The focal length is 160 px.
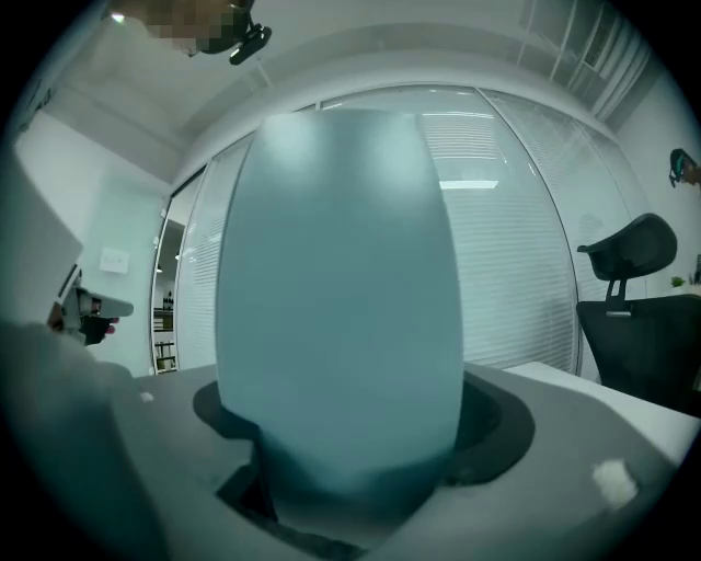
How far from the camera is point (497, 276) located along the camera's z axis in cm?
44.5

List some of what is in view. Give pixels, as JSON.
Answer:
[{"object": "folder", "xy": [338, 308]}]

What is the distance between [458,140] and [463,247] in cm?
53.9

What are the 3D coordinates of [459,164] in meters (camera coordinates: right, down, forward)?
(0.445, -0.466, 0.531)

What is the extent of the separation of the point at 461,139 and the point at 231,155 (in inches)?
63.28

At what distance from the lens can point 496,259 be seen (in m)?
0.453

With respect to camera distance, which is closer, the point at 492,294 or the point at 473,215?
the point at 492,294

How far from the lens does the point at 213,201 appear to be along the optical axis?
2.994 feet

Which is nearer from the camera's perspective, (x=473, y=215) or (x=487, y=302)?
(x=487, y=302)

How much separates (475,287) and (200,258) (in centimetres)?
140.7

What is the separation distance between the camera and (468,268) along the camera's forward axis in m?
0.475

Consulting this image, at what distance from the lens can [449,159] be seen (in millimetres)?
544

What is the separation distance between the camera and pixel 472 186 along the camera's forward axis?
0.507 metres

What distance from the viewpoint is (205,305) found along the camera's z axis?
0.744 metres

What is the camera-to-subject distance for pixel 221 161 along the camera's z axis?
1.022 metres

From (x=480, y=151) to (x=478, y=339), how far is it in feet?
2.558

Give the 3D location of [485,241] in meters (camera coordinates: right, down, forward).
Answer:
(0.462, -0.125, 0.471)
